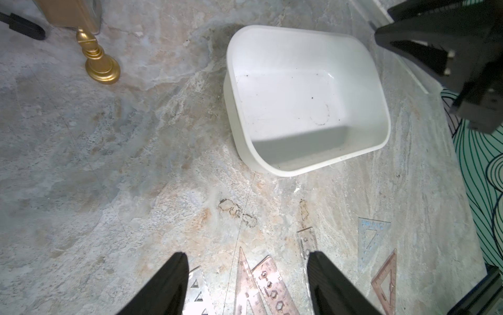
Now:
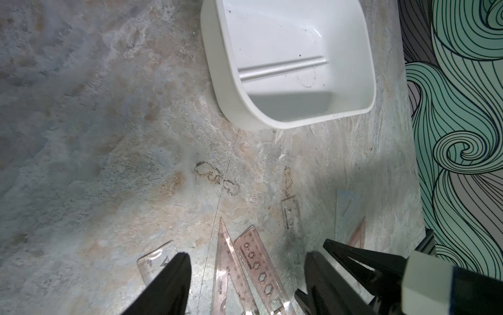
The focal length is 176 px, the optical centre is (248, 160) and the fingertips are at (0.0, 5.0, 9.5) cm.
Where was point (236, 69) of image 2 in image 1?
[248, 127]
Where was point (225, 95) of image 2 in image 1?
[241, 148]
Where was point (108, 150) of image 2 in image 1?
[156, 194]
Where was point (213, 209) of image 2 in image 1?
[233, 240]
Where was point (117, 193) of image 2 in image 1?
[161, 226]
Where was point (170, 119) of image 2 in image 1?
[200, 166]
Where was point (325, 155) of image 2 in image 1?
[343, 186]
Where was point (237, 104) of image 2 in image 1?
[250, 156]
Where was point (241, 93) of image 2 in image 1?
[252, 151]
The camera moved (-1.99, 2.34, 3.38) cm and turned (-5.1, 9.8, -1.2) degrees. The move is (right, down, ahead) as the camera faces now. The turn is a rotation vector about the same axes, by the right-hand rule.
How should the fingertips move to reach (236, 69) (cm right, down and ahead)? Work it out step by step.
Same point in image 1: (248, 127)
Lens distortion: small, but non-square pixels can throw off triangulation
Estimated depth ~ 13.4 cm
Right of the camera ~ -0.9 cm
Down from the camera ~ -6.4 cm
Offset = (right, down, depth) - fingertips = (-0.9, -6.4, 13.4) - (0.0, 5.0, 9.5) = (-0.9, -11.4, 3.9) cm
Between the fingers? no
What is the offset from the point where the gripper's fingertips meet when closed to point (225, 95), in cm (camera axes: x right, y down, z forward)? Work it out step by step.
Same point in image 1: (241, 148)
Lens distortion: small, but non-square pixels can throw off triangulation
Estimated depth ~ 15.9 cm
Right of the camera ~ -2.0 cm
Down from the camera ~ -5.5 cm
Offset = (right, down, depth) - fingertips = (-2.0, -5.5, 15.9) - (0.0, 5.0, 9.5) = (-2.0, -10.5, 6.4) cm
Between the fingers? no
